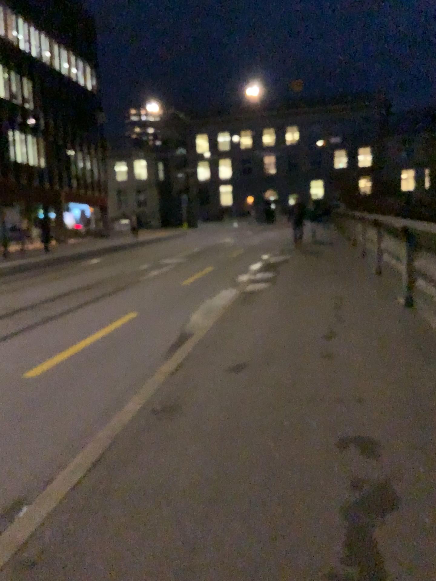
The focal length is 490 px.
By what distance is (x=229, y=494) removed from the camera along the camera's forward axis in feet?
8.17

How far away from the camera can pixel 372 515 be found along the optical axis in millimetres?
2219

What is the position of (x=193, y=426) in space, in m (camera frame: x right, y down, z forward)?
(-0.16, 0.97, 3.33)

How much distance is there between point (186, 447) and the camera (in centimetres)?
304

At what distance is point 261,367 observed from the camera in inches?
177

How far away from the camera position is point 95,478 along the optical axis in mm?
2750

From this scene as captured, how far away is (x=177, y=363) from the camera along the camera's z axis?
4.88 meters

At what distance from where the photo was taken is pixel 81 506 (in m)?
2.50

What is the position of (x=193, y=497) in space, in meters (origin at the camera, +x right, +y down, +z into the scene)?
(-0.12, 1.08, 2.49)

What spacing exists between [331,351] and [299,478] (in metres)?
2.31

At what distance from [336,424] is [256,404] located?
0.67 m

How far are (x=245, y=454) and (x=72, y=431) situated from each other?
1392mm

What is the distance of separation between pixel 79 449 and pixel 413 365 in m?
2.73

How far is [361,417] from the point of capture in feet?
10.6

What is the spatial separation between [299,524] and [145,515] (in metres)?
0.74

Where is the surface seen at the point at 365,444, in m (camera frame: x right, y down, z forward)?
(0.87, 0.94, 2.88)

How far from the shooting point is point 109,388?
173 inches
